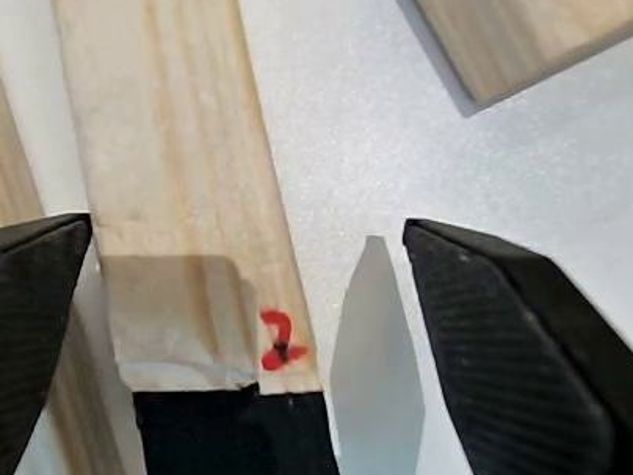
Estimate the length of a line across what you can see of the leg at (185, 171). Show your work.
Actual size ≈ 3.8 cm
Endpoints: (89, 192), (269, 154)
Apparent size = √((269 − 89)² + (192 − 154)²) = 184 px
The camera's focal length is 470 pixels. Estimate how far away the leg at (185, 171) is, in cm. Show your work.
Distance = focal length × actual size ÷ apparent size = 470 × 3.8 ÷ 184 = 9.7 cm
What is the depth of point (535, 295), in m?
0.064
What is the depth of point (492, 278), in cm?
6.8
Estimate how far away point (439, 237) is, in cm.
8.7
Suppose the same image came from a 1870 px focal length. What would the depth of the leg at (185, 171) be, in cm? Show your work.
Distance = focal length × actual size ÷ apparent size = 1870 × 3.8 ÷ 184 = 38.6 cm
